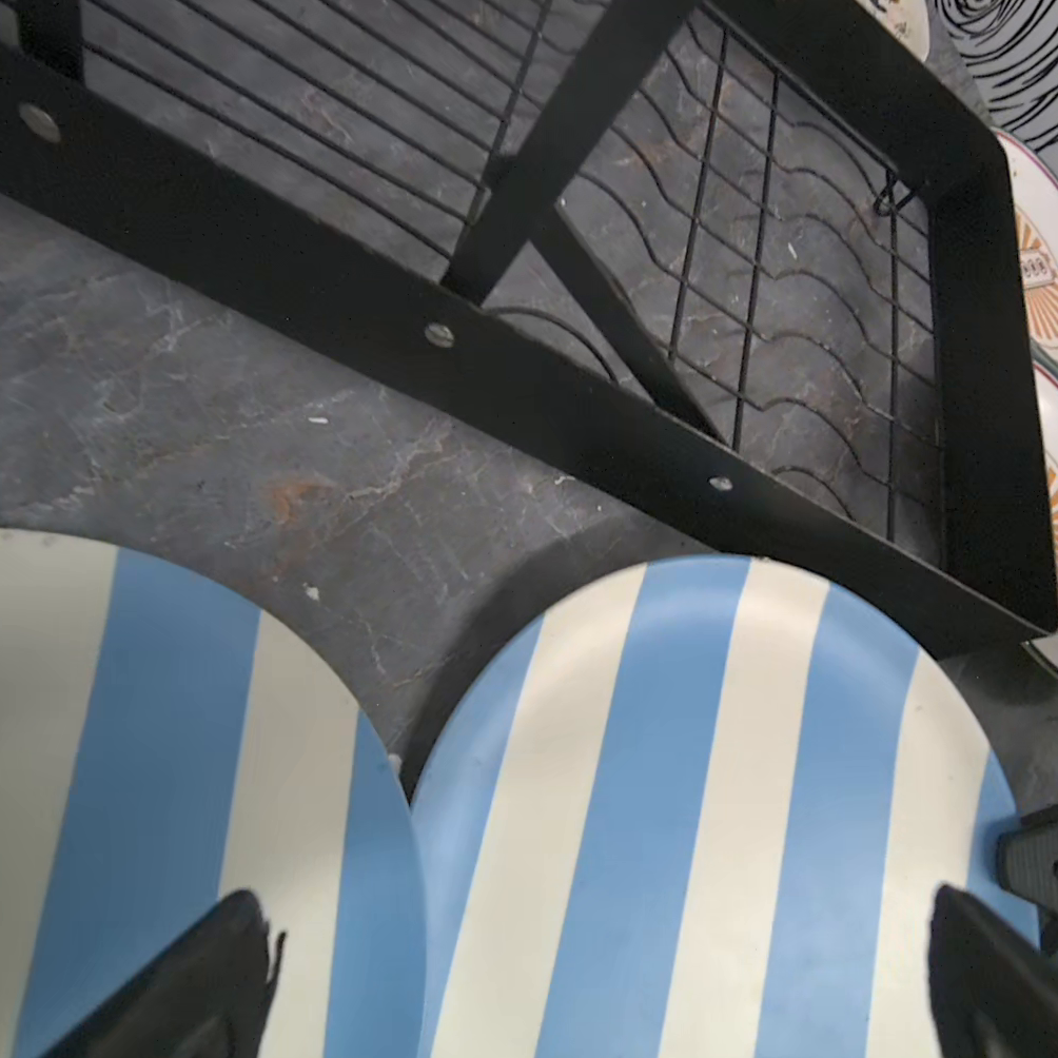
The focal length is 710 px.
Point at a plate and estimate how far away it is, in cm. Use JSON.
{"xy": [710, 786], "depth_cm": 22.8}
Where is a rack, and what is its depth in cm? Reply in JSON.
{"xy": [317, 83], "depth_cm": 24.8}
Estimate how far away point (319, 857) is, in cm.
18.9
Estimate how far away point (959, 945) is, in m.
0.085
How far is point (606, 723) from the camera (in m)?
0.220
